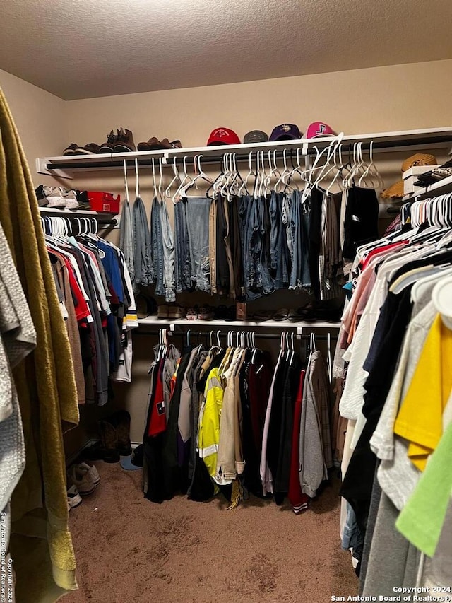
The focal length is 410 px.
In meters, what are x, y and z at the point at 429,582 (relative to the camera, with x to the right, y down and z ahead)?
(0.39, 0.53, 0.78)

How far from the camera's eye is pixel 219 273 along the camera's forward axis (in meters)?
2.36

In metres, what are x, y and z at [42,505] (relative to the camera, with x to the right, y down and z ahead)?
(-0.37, 0.41, 0.82)

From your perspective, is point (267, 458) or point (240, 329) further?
point (240, 329)

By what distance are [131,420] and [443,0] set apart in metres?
3.07

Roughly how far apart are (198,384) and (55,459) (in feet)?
5.45

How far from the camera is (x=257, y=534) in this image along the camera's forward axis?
7.09 ft

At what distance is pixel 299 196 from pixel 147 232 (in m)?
0.97

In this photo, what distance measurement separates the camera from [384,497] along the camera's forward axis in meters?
0.87

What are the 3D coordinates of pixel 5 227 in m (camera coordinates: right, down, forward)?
(-0.39, -0.13, 0.72)

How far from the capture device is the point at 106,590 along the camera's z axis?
1819 mm

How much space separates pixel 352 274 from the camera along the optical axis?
6.39 feet

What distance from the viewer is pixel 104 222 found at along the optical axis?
284 cm

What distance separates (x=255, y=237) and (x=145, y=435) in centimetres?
136

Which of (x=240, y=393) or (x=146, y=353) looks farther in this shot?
(x=146, y=353)

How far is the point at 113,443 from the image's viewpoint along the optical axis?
2924mm

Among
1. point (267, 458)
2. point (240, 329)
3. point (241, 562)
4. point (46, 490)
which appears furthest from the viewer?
point (240, 329)

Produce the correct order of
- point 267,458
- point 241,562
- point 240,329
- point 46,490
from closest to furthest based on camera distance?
point 46,490 → point 241,562 → point 267,458 → point 240,329

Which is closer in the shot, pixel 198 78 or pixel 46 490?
pixel 46 490

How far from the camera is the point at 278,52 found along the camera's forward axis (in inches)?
88.2

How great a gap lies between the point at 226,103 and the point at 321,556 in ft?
8.81

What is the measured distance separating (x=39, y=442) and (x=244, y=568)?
5.11 ft

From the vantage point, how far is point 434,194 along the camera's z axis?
5.85 ft
